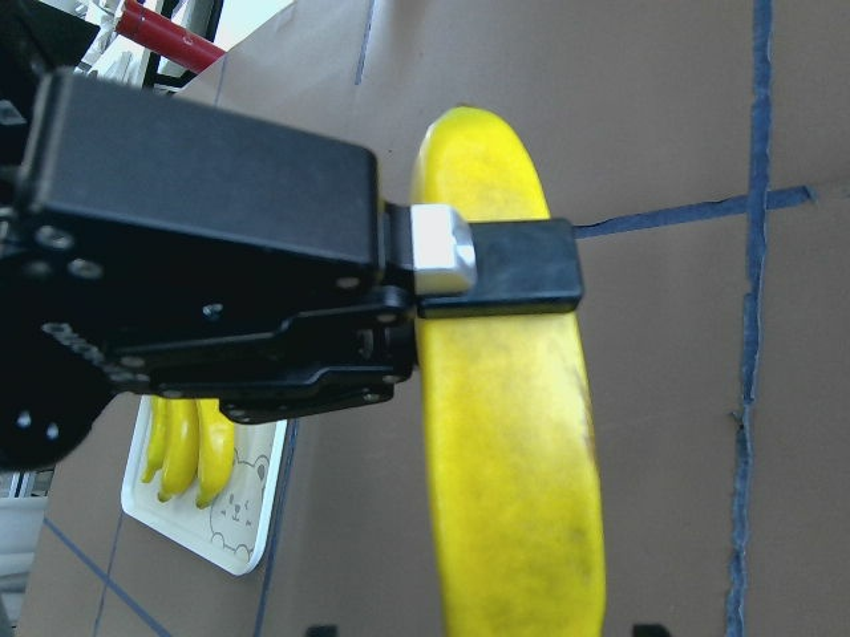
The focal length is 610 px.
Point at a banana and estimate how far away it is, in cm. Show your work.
Position in the image: (217, 430)
Edges: (200, 453), (233, 454)
Apparent size = √((233 - 200)² + (454 - 453)²) = 33 px
True size ≈ 3.4 cm
Depth = focal length × true size / apparent size = 610 × 3.4 / 33 = 62.8 cm
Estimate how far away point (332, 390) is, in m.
0.168
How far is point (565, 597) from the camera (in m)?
0.125
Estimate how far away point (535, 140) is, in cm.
43.7
